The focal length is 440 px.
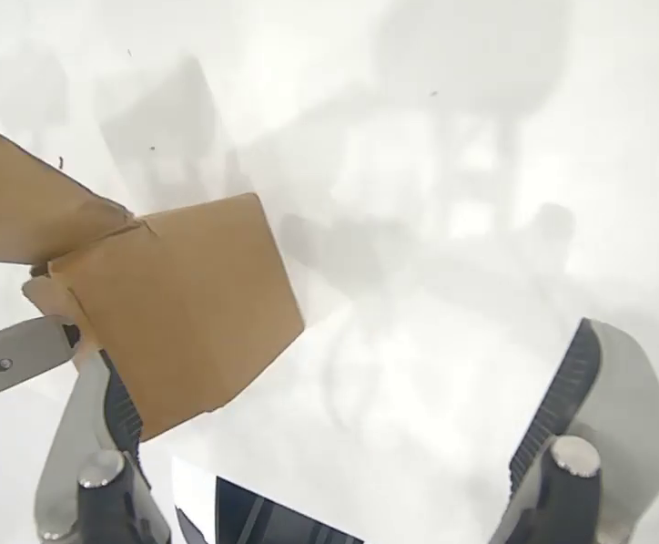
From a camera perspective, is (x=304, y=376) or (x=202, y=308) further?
(x=304, y=376)

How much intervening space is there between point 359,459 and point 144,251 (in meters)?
0.176

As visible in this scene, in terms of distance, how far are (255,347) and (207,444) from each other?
14.1cm

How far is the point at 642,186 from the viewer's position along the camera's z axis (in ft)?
0.557

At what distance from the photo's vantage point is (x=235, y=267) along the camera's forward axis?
0.206m

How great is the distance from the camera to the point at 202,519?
0.888m

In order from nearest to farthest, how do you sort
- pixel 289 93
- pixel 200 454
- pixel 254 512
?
pixel 289 93
pixel 200 454
pixel 254 512

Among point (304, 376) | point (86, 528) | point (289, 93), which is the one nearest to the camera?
point (86, 528)

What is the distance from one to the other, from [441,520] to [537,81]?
0.234m

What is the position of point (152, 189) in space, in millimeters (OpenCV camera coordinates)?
(-100, -47, 254)

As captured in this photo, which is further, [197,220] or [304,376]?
[304,376]

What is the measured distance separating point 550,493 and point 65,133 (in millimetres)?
302

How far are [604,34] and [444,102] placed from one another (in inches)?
2.27

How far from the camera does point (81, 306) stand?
6.18 inches

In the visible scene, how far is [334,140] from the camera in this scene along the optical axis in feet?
0.683

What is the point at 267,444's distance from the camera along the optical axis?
11.08 inches

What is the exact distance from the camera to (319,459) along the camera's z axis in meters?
0.269

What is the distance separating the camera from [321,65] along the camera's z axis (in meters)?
0.201

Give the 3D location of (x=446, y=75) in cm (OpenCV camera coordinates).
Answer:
(4.8, -7.8, 18.4)

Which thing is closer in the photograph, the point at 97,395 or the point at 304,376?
the point at 97,395

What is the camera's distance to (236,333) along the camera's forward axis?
7.85 inches

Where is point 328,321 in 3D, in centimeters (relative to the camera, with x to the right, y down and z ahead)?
(0.2, 2.7, 23.6)

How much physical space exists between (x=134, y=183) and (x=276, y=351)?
0.133 m
